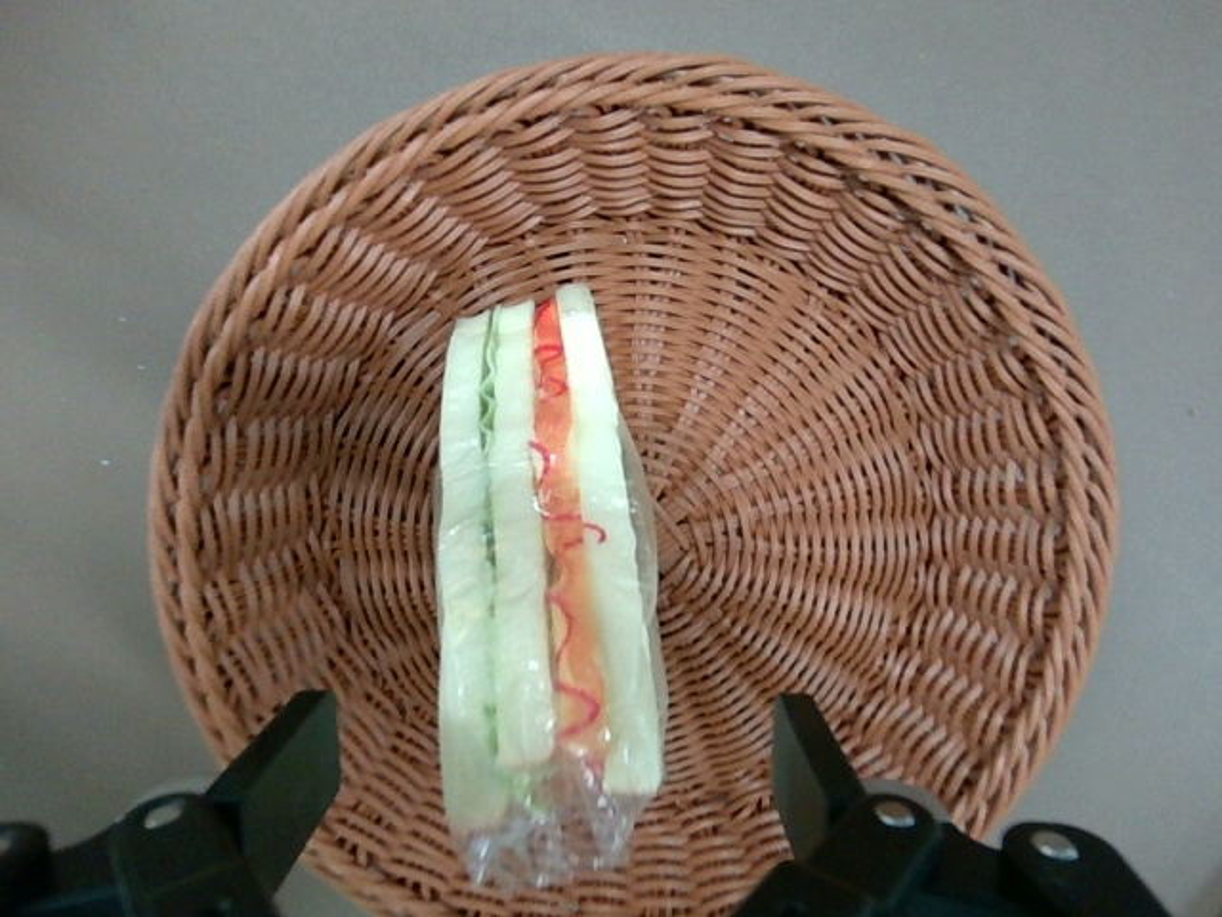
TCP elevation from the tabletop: 119 mm
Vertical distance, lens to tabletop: 270 mm
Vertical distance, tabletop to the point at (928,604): 17 mm
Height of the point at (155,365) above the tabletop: 0 mm
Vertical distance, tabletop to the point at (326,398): 16 mm
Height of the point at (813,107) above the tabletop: 57 mm
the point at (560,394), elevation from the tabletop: 62 mm
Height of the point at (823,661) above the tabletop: 15 mm
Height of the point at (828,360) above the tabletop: 15 mm
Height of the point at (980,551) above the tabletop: 32 mm
